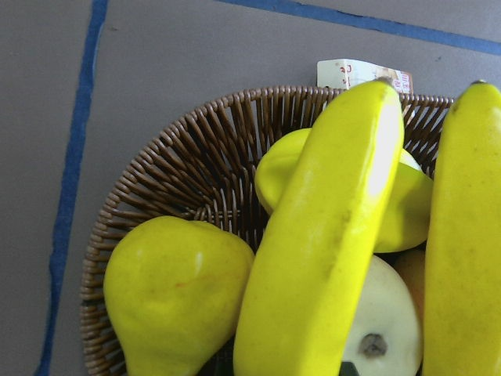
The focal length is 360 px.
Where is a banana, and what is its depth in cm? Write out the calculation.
Position in the image: (310, 266)
Opposite edges: (270, 217), (373, 247)
Apparent size = √((373 − 270)² + (247 − 217)²) = 107 px
True size ≈ 3.6 cm
Distance = focal length × true size ÷ apparent size = 360 × 3.6 ÷ 107 = 12.1 cm
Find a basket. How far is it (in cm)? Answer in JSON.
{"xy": [193, 171], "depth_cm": 21.2}
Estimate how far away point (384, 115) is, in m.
0.123
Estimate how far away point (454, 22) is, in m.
0.276
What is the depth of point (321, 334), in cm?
11.2
